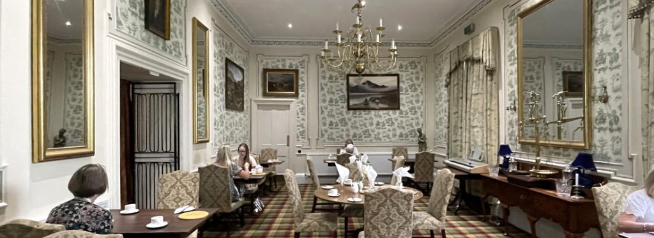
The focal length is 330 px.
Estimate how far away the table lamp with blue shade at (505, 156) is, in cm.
498.0
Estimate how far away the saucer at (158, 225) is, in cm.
249.8
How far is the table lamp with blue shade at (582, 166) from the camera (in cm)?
347.9
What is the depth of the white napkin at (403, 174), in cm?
389.5
